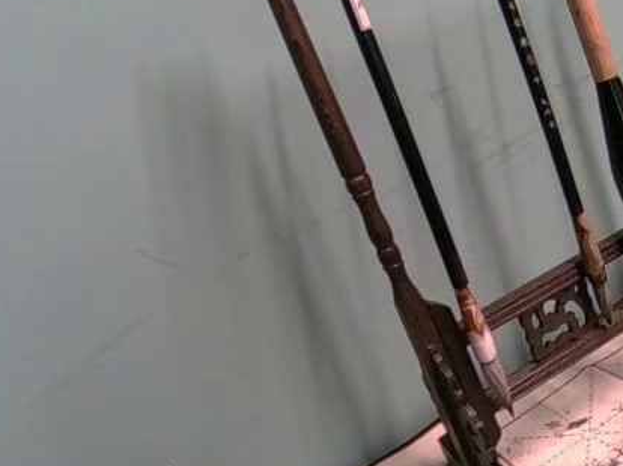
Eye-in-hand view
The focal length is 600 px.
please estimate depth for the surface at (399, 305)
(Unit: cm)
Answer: From the lens, the surface at (399, 305) is about 28.0 centimeters away.
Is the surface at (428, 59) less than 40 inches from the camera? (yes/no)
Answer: Yes
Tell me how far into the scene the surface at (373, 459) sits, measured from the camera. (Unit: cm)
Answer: The distance between the lens and the surface at (373, 459) is 43.2 centimeters.
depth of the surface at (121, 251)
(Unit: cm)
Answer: The depth of the surface at (121, 251) is 36.8 centimeters.
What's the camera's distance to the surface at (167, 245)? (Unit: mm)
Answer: The depth of the surface at (167, 245) is 373 millimeters.
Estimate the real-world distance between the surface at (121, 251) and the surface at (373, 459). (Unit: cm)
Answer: The distance separating the surface at (121, 251) and the surface at (373, 459) is roughly 22.9 centimeters.
